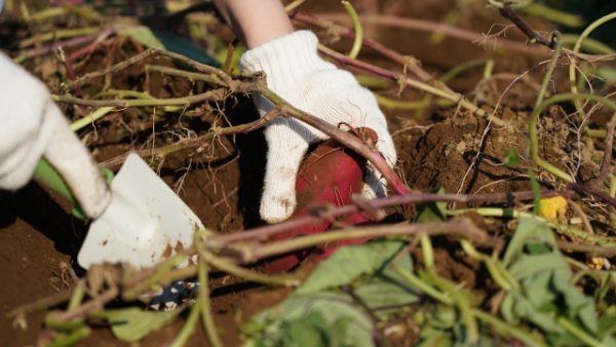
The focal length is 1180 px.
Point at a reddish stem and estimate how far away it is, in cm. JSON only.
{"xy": [383, 202], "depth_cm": 86.1}
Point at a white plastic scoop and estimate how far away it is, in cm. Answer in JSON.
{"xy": [139, 221], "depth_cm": 92.9}
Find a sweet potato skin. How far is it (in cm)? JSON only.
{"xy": [323, 191], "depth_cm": 99.3}
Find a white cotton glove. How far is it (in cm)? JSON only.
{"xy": [316, 101], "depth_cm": 104.7}
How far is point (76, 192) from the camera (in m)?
0.879
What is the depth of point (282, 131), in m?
1.045
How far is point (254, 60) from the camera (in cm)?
107.4
